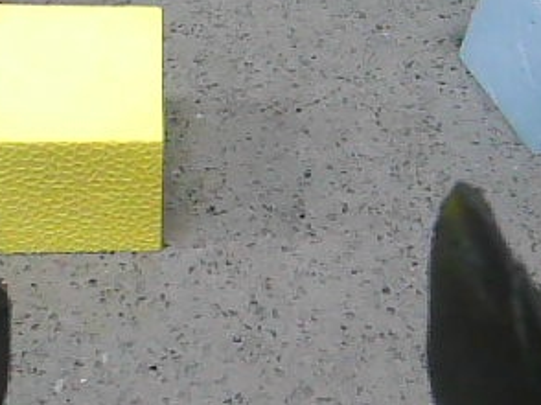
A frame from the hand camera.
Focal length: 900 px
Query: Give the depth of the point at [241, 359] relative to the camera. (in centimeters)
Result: 29.9 cm
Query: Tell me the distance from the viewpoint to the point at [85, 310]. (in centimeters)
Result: 30.3 cm
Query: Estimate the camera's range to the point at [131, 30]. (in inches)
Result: 11.7 in
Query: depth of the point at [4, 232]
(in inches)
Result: 11.9 in
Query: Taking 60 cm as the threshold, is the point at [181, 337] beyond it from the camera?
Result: nope
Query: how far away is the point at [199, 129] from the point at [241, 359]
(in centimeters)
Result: 9.9 cm
